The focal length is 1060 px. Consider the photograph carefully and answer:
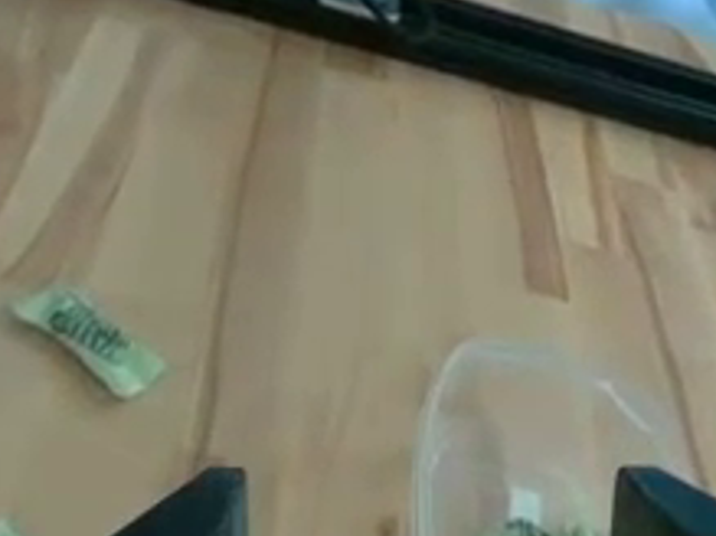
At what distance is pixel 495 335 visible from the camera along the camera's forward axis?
478 millimetres

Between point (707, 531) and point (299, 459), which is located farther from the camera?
point (299, 459)

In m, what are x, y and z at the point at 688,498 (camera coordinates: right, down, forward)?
(0.030, 0.021, 0.095)

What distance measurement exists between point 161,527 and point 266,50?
1.813 ft

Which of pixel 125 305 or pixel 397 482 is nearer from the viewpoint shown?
pixel 397 482

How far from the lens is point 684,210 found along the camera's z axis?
0.62 metres

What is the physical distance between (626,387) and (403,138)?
19.2 centimetres

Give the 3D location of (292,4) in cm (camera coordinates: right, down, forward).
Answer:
(-3.9, -15.4, 64.4)

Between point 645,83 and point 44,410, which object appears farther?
point 645,83

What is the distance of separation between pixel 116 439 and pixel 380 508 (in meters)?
0.10

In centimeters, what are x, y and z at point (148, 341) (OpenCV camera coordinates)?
(-8.1, 2.9, 41.3)

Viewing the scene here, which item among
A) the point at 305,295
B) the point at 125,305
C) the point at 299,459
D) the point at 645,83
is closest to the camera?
the point at 299,459

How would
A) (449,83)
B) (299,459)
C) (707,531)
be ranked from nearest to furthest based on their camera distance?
(707,531)
(299,459)
(449,83)

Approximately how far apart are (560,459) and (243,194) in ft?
0.63

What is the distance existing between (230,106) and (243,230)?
10.6cm

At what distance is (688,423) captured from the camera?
47.0 centimetres

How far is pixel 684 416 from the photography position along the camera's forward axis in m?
0.47

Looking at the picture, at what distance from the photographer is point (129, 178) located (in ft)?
1.61

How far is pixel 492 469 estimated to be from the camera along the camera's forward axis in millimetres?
411

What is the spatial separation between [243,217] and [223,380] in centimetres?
10.7

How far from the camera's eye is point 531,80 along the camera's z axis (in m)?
0.67

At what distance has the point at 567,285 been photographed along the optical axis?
525 mm

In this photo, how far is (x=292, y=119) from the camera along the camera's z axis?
57.2 centimetres
